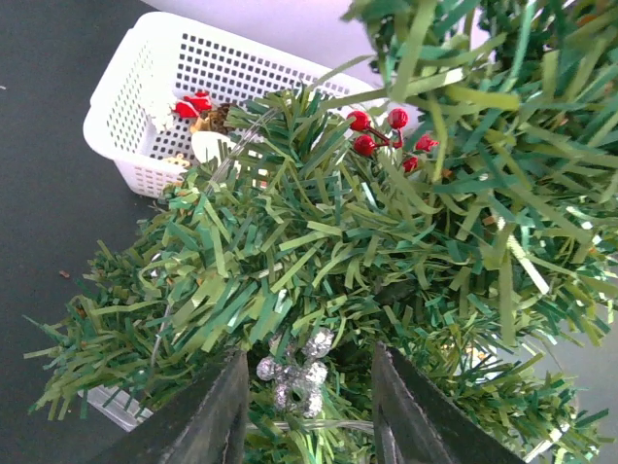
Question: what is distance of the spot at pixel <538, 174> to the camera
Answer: 0.071 m or so.

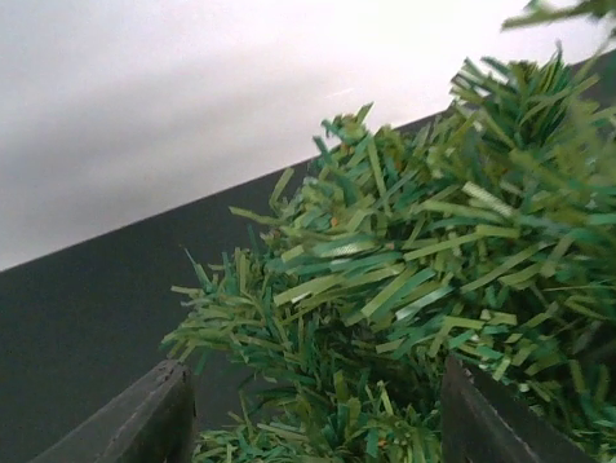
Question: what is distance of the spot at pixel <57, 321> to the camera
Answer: 0.420 m or so.

